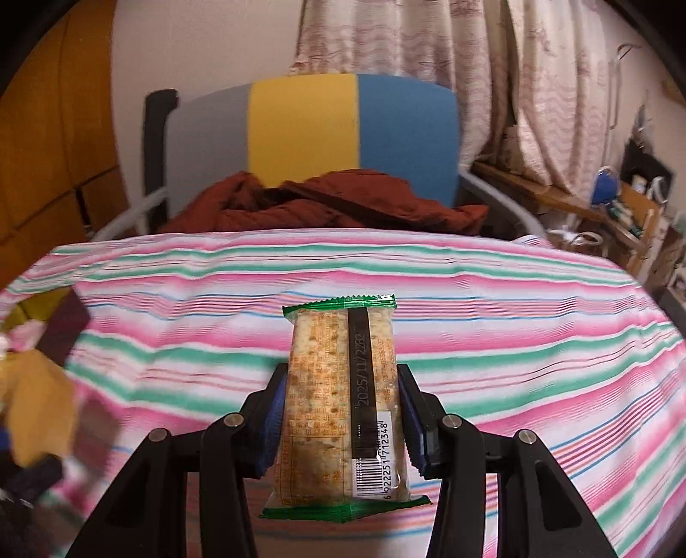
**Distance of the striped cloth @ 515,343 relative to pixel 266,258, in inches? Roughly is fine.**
roughly 12 in

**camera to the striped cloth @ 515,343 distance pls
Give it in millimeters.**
215 mm, roughly.

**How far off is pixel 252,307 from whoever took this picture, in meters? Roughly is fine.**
0.25 m.

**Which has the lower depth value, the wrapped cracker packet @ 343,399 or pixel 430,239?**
Should be the wrapped cracker packet @ 343,399.

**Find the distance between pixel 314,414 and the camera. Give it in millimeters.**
The camera is 98 mm from pixel 314,414.

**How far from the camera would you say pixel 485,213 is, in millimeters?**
I'd estimate 537 mm.

